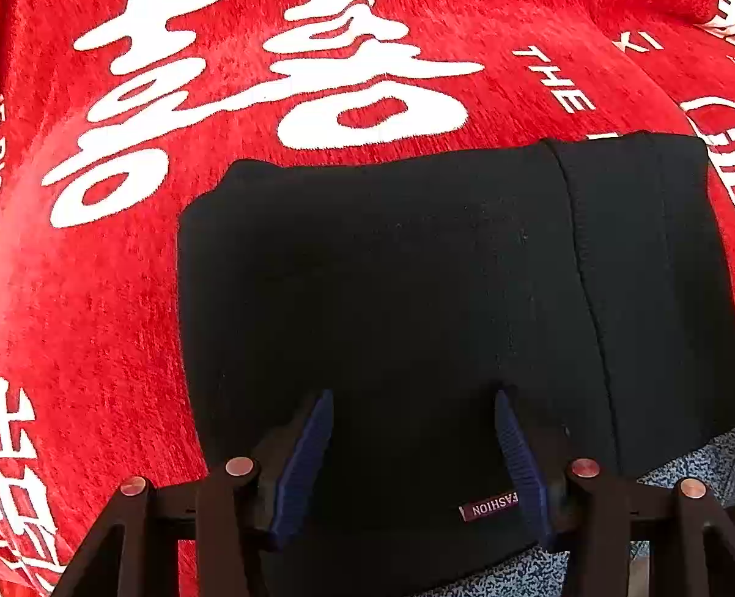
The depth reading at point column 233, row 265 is 5 in.
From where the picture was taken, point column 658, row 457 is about 4 in away.
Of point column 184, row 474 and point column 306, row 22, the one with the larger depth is point column 306, row 22.
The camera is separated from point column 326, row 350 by 5 in.
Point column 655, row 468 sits 4 in from the camera.
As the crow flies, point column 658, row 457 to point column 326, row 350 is 6 in.
